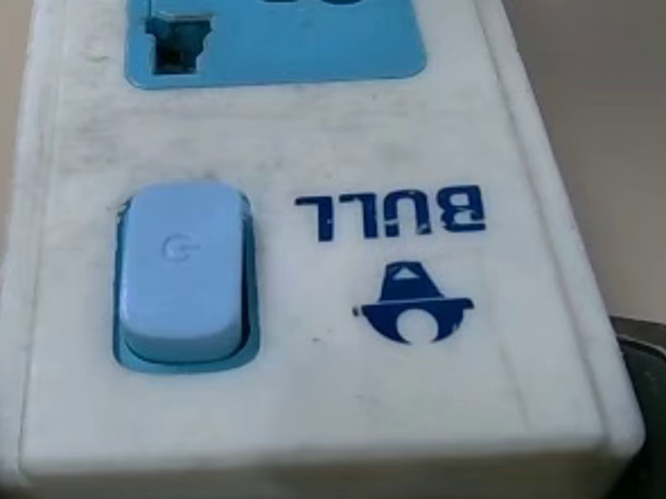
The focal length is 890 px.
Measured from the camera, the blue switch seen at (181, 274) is 7.5 cm away.
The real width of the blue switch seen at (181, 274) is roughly 1.2 cm.
